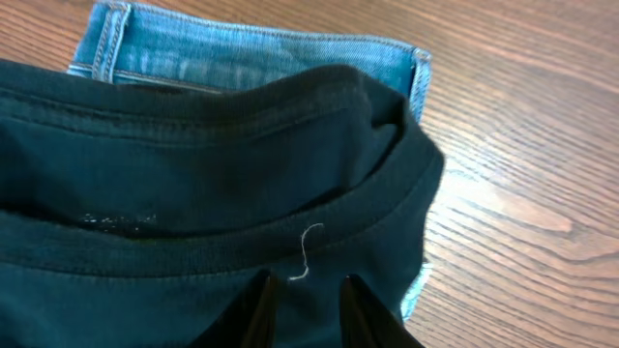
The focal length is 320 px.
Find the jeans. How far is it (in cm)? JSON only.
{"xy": [147, 44], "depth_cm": 15.4}
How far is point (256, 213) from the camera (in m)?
0.118
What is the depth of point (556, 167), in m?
0.211
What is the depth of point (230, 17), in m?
0.225
